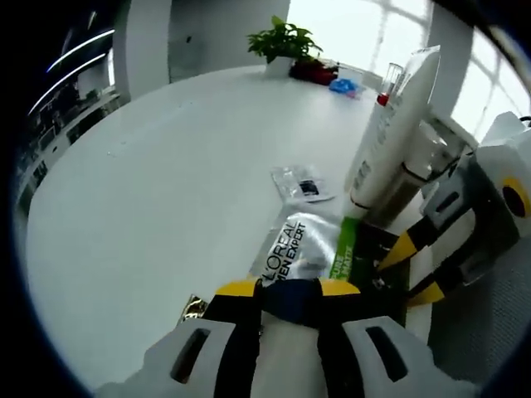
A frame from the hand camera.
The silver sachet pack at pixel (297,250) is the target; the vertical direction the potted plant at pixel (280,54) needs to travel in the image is down.
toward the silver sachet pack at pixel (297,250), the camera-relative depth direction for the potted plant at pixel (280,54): closer
